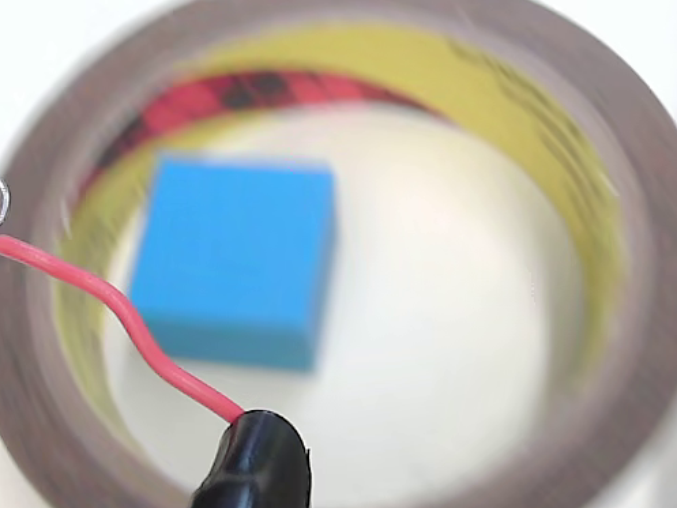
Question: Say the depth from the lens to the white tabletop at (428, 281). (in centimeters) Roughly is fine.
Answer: 29 centimeters

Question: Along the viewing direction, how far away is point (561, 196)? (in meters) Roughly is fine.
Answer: 0.29 meters

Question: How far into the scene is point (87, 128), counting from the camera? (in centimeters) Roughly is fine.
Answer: 29 centimeters

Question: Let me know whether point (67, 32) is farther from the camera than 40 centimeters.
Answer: No

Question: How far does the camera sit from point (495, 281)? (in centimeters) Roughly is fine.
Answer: 29 centimeters

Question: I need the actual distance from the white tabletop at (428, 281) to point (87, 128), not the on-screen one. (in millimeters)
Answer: 120 millimeters

